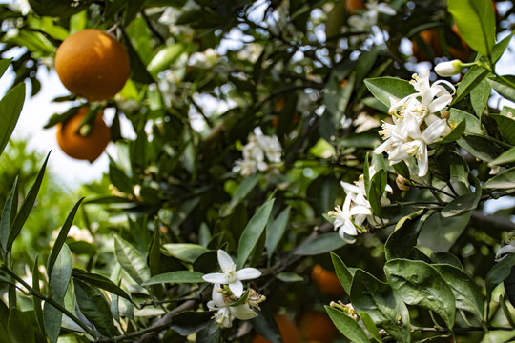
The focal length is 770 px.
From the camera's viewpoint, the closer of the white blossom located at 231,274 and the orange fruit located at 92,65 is the white blossom.
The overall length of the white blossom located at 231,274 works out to 40 millimetres.
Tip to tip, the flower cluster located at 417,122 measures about 61 millimetres.
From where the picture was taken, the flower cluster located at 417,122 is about 488 millimetres away.
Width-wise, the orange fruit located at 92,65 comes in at 69 millimetres.
